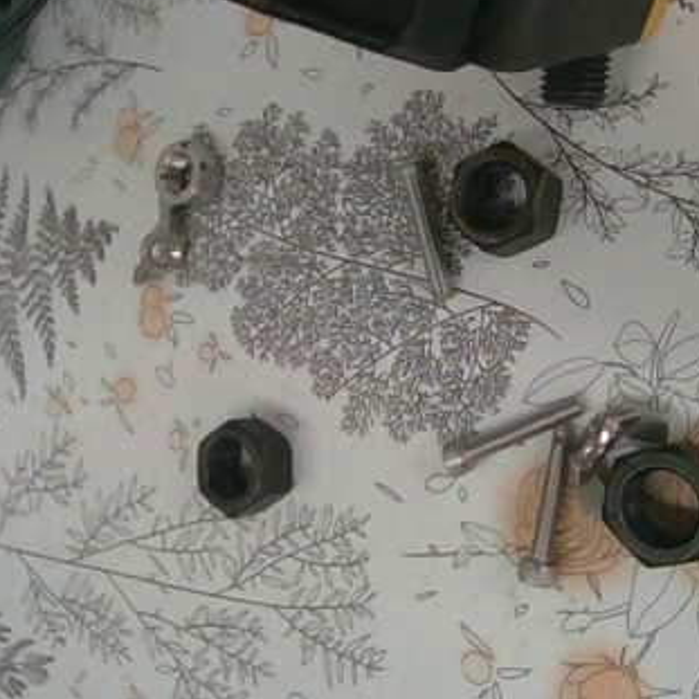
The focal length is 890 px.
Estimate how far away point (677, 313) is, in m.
0.193
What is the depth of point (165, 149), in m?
0.263
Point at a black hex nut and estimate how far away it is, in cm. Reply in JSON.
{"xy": [243, 464], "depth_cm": 24.9}
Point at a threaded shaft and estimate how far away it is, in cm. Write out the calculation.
Location: (581, 82)
Edges: (542, 82), (607, 82)
Apparent span = 607 - 542 = 65 px
Actual span: about 1.5 cm
Depth = focal length * actual span / apparent span = 890 * 1.5 / 65 = 20.5 cm
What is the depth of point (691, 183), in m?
0.194
